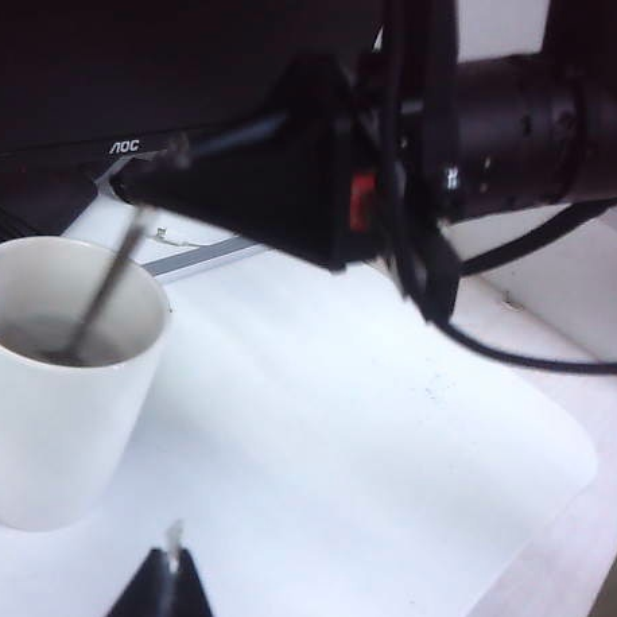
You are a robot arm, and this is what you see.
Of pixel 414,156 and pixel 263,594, pixel 263,594 is lower.
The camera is 29 cm above the table.
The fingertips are 20 cm off the table.
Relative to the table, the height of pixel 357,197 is 20 cm.
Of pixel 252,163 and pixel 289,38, pixel 252,163 is higher.
